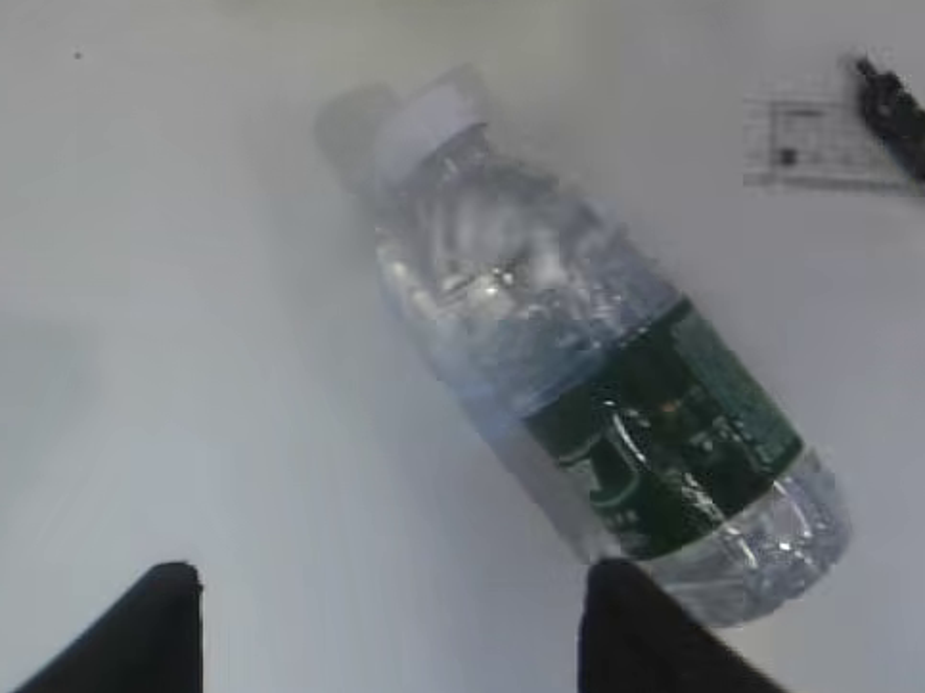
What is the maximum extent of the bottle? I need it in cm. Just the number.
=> 20.3
